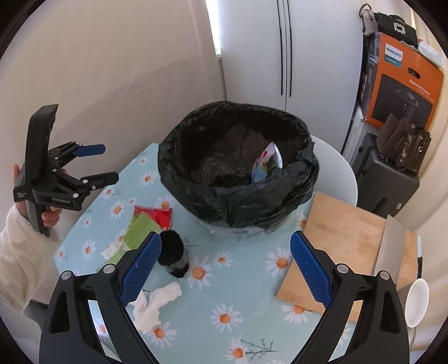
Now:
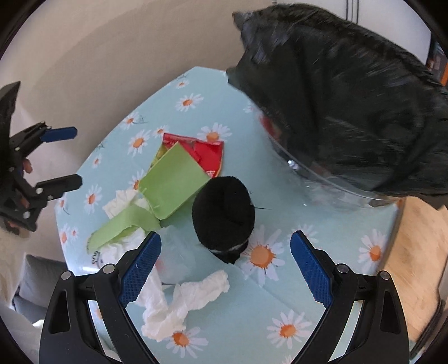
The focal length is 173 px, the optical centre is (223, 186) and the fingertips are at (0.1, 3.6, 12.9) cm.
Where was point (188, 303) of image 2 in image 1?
[158, 299]
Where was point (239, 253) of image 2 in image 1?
[184, 272]
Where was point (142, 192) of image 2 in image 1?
[125, 242]
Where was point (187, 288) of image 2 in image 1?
[156, 291]
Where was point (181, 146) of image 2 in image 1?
[146, 213]
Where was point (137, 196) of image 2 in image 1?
[123, 245]
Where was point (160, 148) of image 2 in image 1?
[133, 215]
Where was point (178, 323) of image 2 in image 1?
[155, 318]
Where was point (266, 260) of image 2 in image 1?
[201, 275]
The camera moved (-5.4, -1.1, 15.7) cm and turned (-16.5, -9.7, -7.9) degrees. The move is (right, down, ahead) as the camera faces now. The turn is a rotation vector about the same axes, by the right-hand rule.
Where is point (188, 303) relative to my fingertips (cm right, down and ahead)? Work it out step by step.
Same point in image 1: (158, 299)
Lens distortion: too large to triangulate
Depth by eye ≈ 13.7 cm
Right of the camera ≈ -3.4 cm
Down from the camera ≈ 11.3 cm
From the fingertips = (right, down, depth) - fingertips = (-3.4, 11.3, 13.7) - (0.1, 3.6, 12.9) = (-3.5, 7.7, 0.8) cm
Between the fingers? no
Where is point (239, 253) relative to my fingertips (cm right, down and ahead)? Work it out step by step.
Same point in image 1: (184, 272)
Lens distortion: too large to triangulate
Depth by eye ≈ 18.4 cm
Right of the camera ≈ 1.8 cm
Down from the camera ≈ 7.6 cm
From the fingertips = (right, down, depth) - fingertips = (1.8, 7.6, 18.4) - (0.1, 3.6, 12.9) = (1.7, 4.0, 5.5) cm
Between the fingers? no
